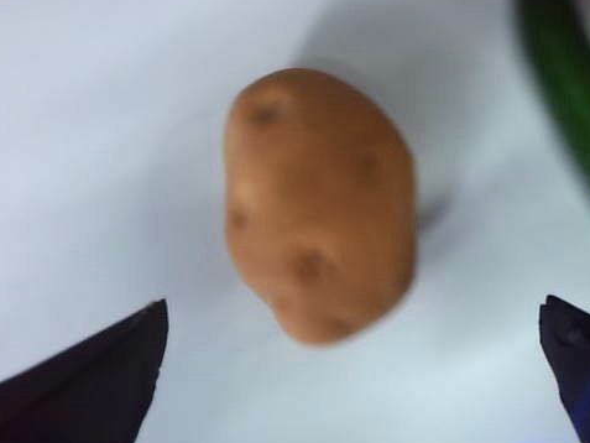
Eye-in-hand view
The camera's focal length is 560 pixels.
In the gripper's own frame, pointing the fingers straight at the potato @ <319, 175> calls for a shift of 0.4 in to the left and 1.0 in up.
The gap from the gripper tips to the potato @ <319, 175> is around 1.7 in.
